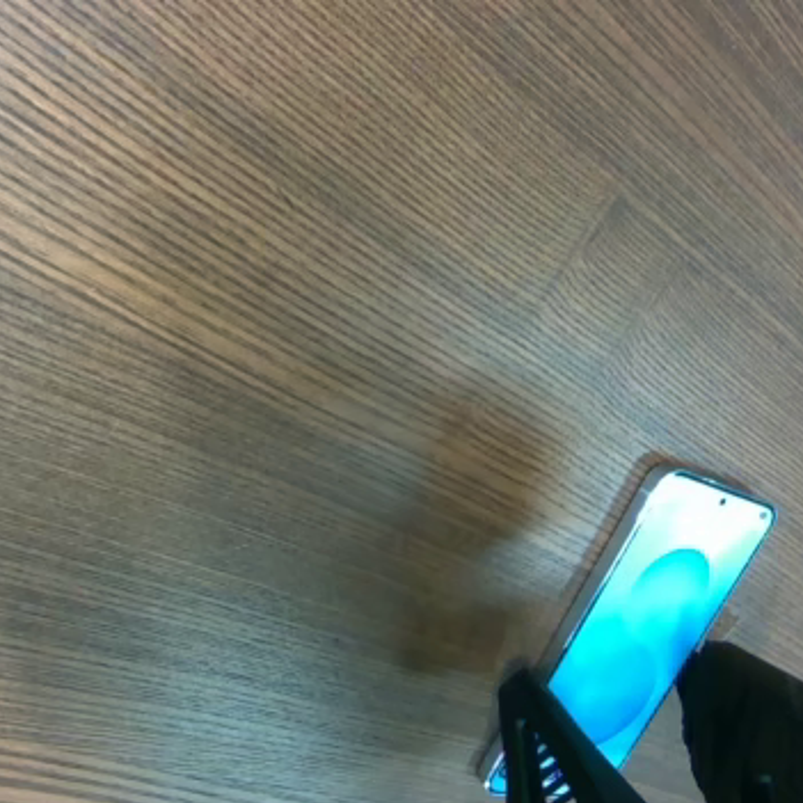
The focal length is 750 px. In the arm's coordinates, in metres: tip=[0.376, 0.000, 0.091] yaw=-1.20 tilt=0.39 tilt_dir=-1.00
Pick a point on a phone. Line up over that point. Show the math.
Phone: at (692, 534)
Spot straight below the gripper: (178, 401)
Offset right in the image: about 0.185 m
Offset up in the image: about -0.076 m
Image right, in the arm's axes = (cos(yaw), sin(yaw)) = (cos(-1.20), sin(-1.20)) = (0.362, -0.932)
Image up, in the arm's axes = (-sin(yaw), cos(yaw)) = (0.932, 0.362)
Move = offset right * image right + offset up * image up = 0.185 * (0.362, -0.932) + (-0.076) * (0.932, 0.362) = (-0.004, -0.200) m
New position = tip + move = (0.376, 0.000) + (-0.004, -0.200) = (0.372, -0.200) m
Distance to move = sqrt((-0.004)^2 + (-0.200)^2) = 0.200 m
Lined up before moving (within 0.02 m)? 0.200 >= 0.02, so no
